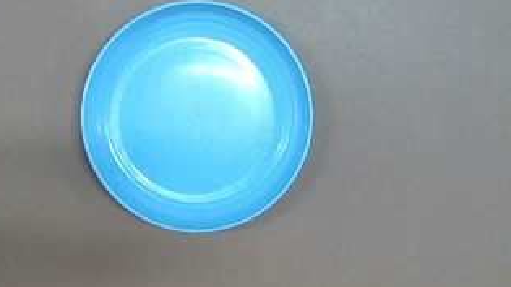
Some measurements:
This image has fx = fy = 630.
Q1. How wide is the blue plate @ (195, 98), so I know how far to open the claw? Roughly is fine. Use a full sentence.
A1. Edge to edge, the blue plate @ (195, 98) spans 20 centimetres.

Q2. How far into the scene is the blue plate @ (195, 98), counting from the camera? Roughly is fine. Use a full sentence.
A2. The blue plate @ (195, 98) has a depth from the camera of 55 centimetres.

